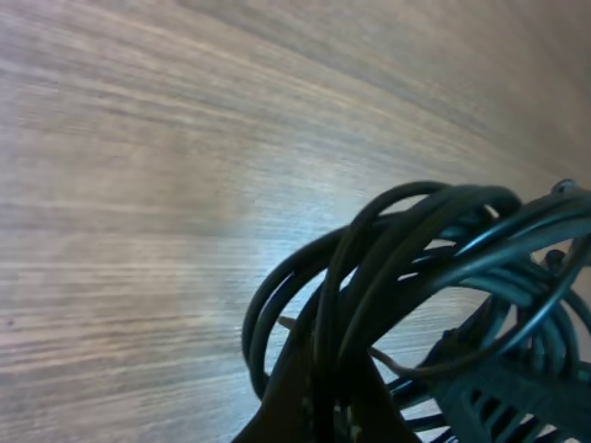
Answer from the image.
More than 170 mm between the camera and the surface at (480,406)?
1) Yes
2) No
2
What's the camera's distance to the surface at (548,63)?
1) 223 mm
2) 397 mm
2
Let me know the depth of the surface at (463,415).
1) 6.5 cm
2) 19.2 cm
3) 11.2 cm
3
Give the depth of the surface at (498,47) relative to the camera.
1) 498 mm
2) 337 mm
2
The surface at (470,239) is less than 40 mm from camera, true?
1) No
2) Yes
1
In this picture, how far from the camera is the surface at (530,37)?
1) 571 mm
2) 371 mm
2
